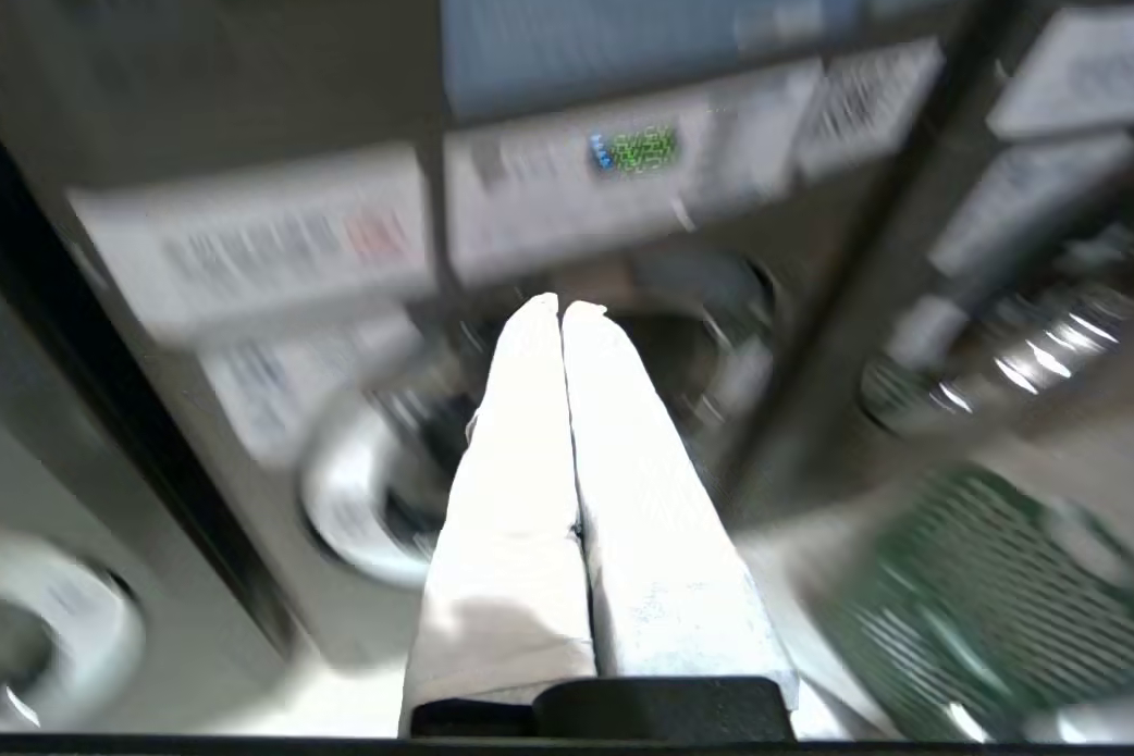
How long do you think the matt white label at pixel 245,246 is? Answer: I make the matt white label at pixel 245,246 about 19.1 cm.
